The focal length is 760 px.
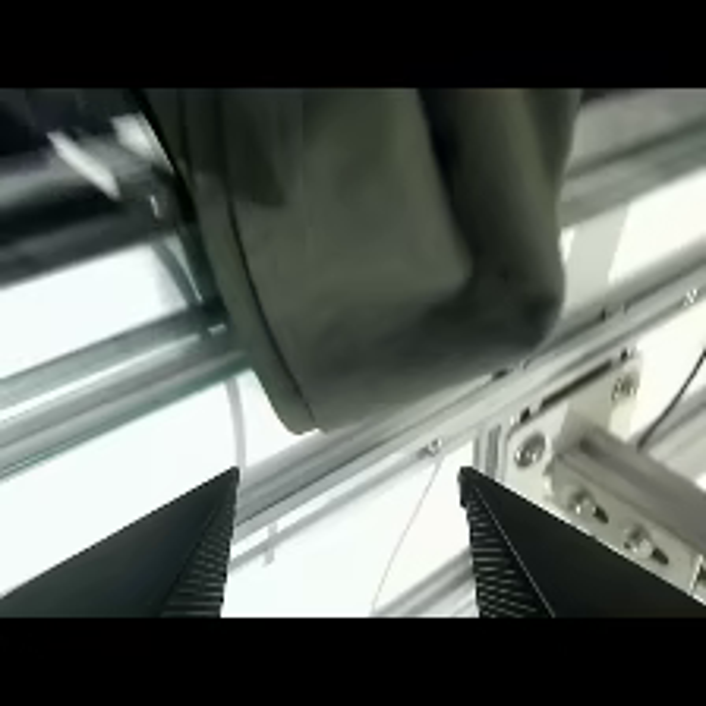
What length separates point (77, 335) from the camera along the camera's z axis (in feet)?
0.69

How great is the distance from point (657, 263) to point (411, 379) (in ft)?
0.66

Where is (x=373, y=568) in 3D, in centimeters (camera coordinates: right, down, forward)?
(2.1, 9.5, 35.5)

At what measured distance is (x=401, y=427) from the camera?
1.039ft

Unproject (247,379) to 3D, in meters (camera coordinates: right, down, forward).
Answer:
(-0.027, 0.005, 0.255)

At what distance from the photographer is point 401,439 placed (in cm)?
31.8

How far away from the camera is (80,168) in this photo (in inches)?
7.51

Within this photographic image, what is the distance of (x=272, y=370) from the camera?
9.57 inches

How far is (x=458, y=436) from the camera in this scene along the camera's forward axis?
34.0cm

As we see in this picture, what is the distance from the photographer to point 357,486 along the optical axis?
0.32 m

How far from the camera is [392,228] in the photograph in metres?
0.23

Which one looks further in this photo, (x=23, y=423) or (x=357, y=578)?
(x=357, y=578)

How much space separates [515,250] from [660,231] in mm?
180

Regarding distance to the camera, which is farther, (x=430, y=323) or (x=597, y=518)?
(x=597, y=518)

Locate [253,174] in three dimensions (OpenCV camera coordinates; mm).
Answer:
(-21, -53, 212)

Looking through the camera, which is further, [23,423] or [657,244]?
[657,244]

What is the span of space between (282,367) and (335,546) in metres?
0.12

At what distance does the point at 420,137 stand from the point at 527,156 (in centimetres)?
3.2

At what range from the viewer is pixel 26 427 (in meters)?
0.21

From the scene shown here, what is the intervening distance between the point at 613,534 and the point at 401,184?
0.723ft

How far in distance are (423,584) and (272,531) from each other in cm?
12.7
